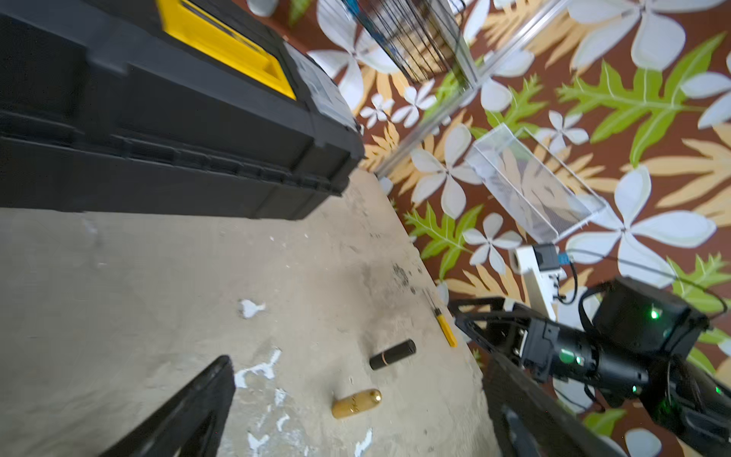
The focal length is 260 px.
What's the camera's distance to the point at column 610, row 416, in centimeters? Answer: Approximately 55.6 centimeters.
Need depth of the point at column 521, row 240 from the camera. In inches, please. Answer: It's about 26.3 inches away.
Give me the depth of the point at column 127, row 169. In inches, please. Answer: 8.7 inches or so.
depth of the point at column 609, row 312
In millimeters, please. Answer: I'd estimate 284 millimeters.
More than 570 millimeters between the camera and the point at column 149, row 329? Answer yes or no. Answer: No.
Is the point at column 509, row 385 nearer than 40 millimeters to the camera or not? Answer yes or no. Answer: No.
